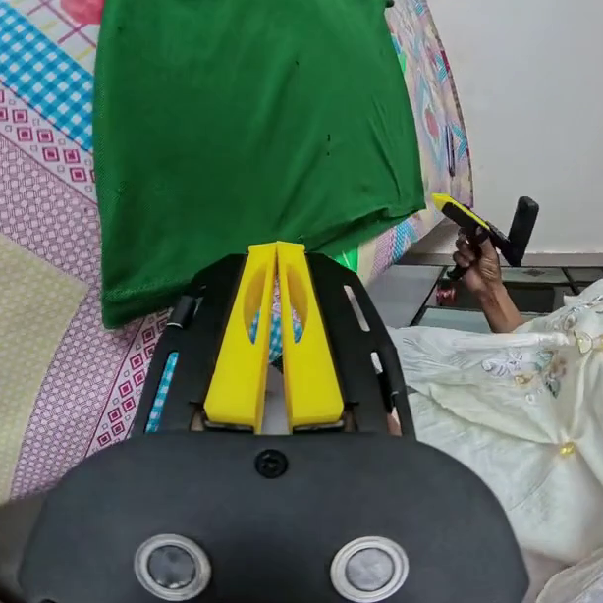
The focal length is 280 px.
Q1. how far away is the surface at (x=143, y=128) from the camera in this shot
A1. 12.1 cm

Q2. Of the surface at (x=137, y=322) and the surface at (x=68, y=347), which sits deeper in the scene?
A2. the surface at (x=137, y=322)

Q3. Along the viewing direction, how far away is the surface at (x=200, y=401)?
A3. 6.8 cm

Q4. Not the pixel distance, the real one: how far is the surface at (x=68, y=347) from the surface at (x=88, y=168)?
A4. 9.5 cm

Q5. Between the surface at (x=70, y=295) and the surface at (x=240, y=43), which is nearer the lens?
A5. the surface at (x=70, y=295)

Q6. What is the distance between the camera and the surface at (x=88, y=168)?
A6. 10.4 cm

Q7. dist the surface at (x=143, y=128) to the surface at (x=200, y=401)?
A7. 14.9 cm

